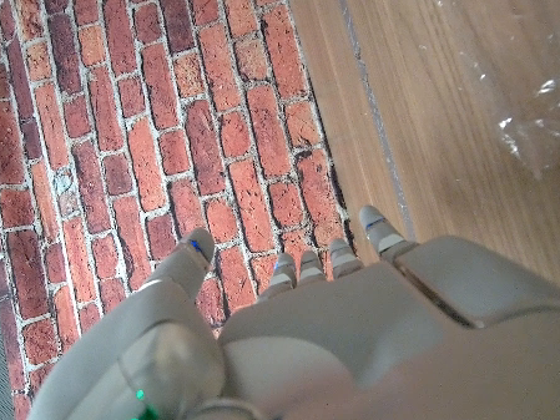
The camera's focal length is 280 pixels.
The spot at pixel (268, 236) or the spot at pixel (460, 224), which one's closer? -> I'd say the spot at pixel (460, 224).
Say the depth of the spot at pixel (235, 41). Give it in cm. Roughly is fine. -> I'd say 59 centimeters.
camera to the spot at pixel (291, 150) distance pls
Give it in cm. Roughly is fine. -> That's 57 centimeters.
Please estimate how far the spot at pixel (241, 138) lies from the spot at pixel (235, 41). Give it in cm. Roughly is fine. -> roughly 19 centimeters
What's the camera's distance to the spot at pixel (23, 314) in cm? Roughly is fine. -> It's 59 centimeters away.
